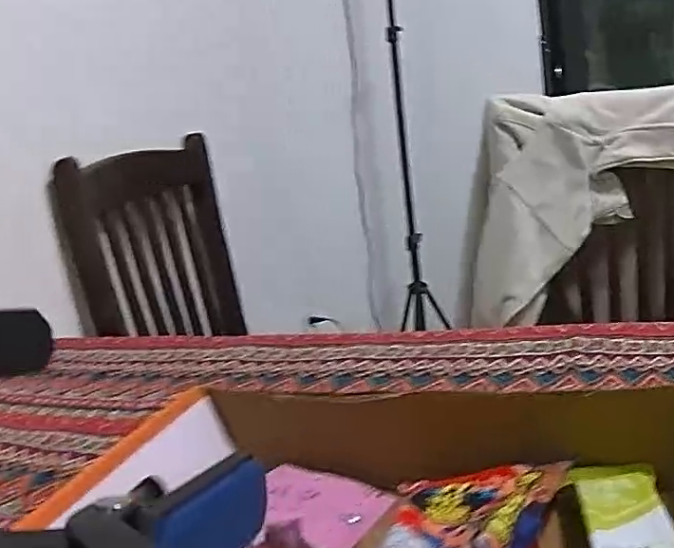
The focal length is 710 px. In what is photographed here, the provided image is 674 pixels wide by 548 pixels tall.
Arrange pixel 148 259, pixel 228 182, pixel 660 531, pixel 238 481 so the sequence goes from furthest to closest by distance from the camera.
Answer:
pixel 228 182 → pixel 148 259 → pixel 660 531 → pixel 238 481

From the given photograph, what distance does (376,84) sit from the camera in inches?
73.05

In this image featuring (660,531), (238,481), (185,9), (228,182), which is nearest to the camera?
(238,481)

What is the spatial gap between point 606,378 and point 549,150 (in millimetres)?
690

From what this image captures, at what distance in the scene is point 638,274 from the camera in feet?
3.779

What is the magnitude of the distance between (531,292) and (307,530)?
0.866 meters

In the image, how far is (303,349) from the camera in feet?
2.378

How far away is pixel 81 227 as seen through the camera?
3.221 ft

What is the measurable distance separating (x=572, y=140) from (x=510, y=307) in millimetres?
304

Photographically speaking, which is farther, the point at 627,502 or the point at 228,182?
the point at 228,182

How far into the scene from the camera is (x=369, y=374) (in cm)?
63.4

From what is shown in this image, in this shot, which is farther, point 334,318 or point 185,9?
point 334,318

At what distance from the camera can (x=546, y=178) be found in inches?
45.29

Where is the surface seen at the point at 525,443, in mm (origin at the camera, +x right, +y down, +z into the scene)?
(108, 99, 393)

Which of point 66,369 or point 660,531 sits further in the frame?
point 66,369

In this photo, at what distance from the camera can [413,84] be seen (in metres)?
1.854

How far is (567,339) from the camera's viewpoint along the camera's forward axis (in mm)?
633

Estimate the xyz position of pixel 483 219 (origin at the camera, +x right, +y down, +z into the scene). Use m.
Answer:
(0.254, -0.095, 1.210)

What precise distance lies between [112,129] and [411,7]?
102.0 cm

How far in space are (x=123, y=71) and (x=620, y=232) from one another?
2.934ft

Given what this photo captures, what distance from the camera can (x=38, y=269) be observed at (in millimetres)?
949

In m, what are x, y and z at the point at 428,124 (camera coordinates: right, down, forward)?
(0.239, -0.403, 1.873)

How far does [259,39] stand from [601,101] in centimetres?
78.6
